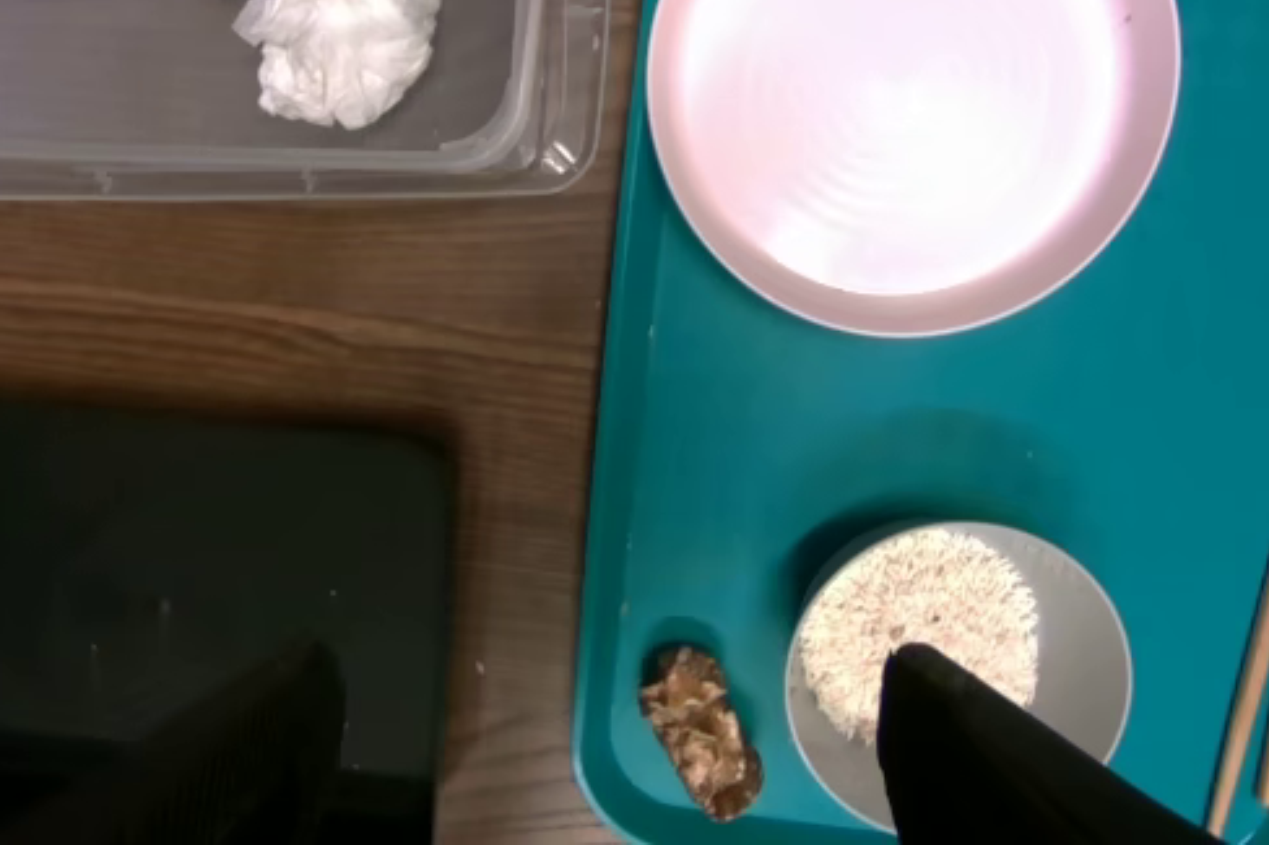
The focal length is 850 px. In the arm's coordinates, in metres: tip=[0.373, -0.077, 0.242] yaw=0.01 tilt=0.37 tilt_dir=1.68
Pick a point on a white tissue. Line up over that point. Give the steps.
White tissue: pixel (341, 14)
Spot straight below the gripper: (633, 412)
Offset right in the picture ≈ -0.104 m
Offset up in the picture ≈ 0.142 m
Picture right, in the arm's axes = (cos(yaw), sin(yaw)) = (cos(0.01), sin(0.01)) = (1.000, 0.010)
Picture up, in the arm's axes = (-sin(yaw), cos(yaw)) = (-0.010, 1.000)
Move = offset right × picture right + offset up × picture up = -0.104 × (1.000, 0.010) + 0.142 × (-0.010, 1.000) = (-0.105, 0.141) m
Goal = tip + move = (0.373, -0.077) + (-0.105, 0.141) = (0.268, 0.064) m
Distance to move = √((-0.105)² + 0.141²) = 0.176 m
Already lined up (within 0.02 m)? 0.176 ≥ 0.02, so no
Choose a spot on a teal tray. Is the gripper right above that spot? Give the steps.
Teal tray: pixel (1093, 425)
Spot straight below the gripper: (633, 412)
Offset right in the picture ≈ 0.180 m
Offset up in the picture ≈ -0.002 m
Picture right, in the arm's axes = (cos(yaw), sin(yaw)) = (cos(0.01), sin(0.01)) = (1.000, 0.010)
Picture up, in the arm's axes = (-sin(yaw), cos(yaw)) = (-0.010, 1.000)
Move = offset right × picture right + offset up × picture up = 0.180 × (1.000, 0.010) + (-0.002) × (-0.010, 1.000) = (0.180, 0.000) m
Goal = tip + move = (0.373, -0.077) + (0.180, 0.000) = (0.553, -0.077) m
Distance to move = √(0.180² + 0.000²) = 0.180 m
Lined up (within 0.02 m)? 0.180 ≥ 0.02, so no
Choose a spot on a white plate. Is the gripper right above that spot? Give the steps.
White plate: pixel (914, 66)
Spot straight below the gripper: (633, 412)
Offset right in the picture ≈ 0.103 m
Offset up in the picture ≈ 0.134 m
Picture right, in the arm's axes = (cos(yaw), sin(yaw)) = (cos(0.01), sin(0.01)) = (1.000, 0.010)
Picture up, in the arm's axes = (-sin(yaw), cos(yaw)) = (-0.010, 1.000)
Move = offset right × picture right + offset up × picture up = 0.103 × (1.000, 0.010) + 0.134 × (-0.010, 1.000) = (0.102, 0.135) m
Goal = tip + move = (0.373, -0.077) + (0.102, 0.135) = (0.475, 0.058) m
Distance to move = √(0.102² + 0.135²) = 0.169 m
Lined up (within 0.02 m)? 0.169 ≥ 0.02, so no
